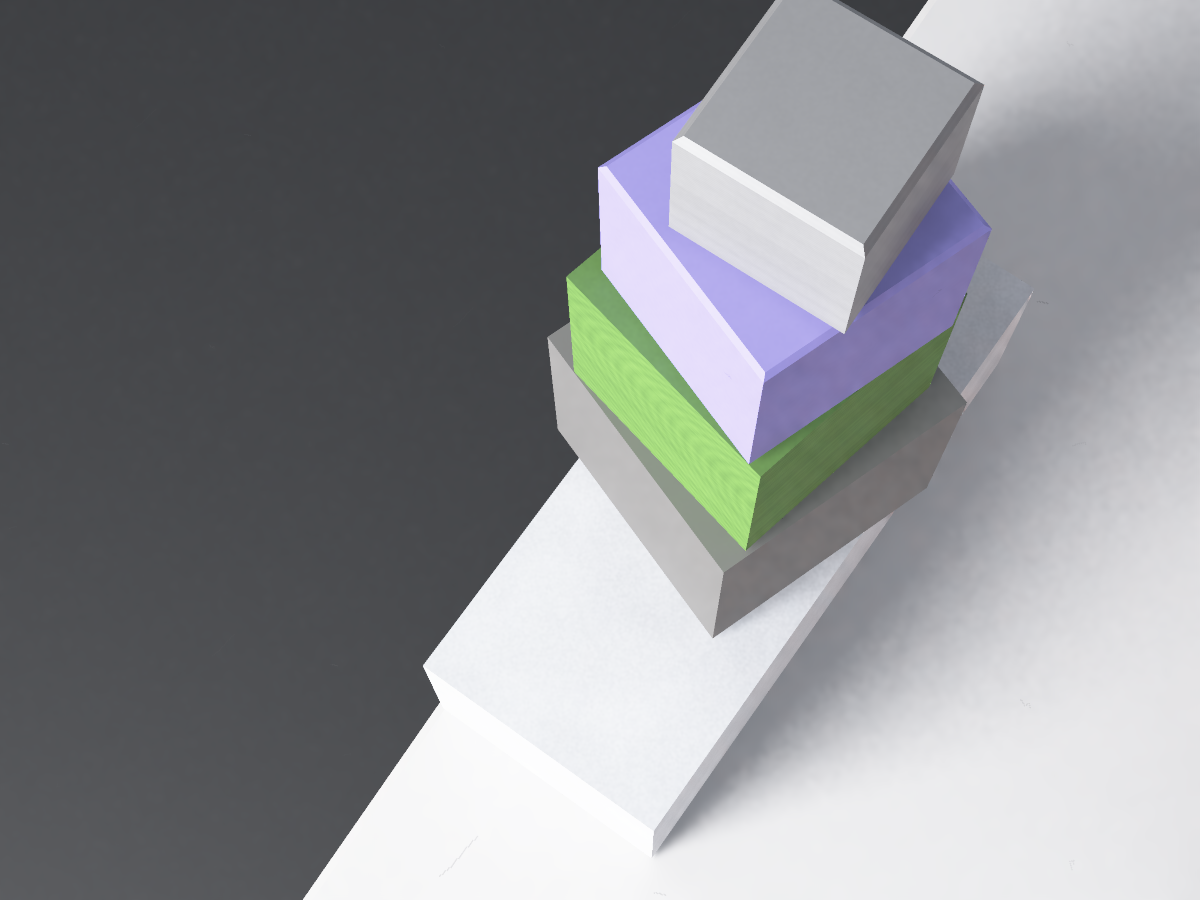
- Need depth of the block at (819, 154) from the camera. Tell me briefly.
- I'd estimate 24.5 cm.
- Next: the spot at (1142, 344) or the spot at (298, 539), which is closer to the camera? Tell me briefly.
- The spot at (1142, 344) is closer.
- Give me the depth of the spot at (918, 298). Tell me briefly.
- Somewhere near 27.9 cm.
- Tell me the distance from the viewpoint to the spot at (650, 849). Tell me briefly.
- 40.5 cm from the camera.
- Looking at this photo, is the spot at (825, 563) or the spot at (422, 155) farther from where the picture was taken? Tell me briefly.
- It's the spot at (422, 155).
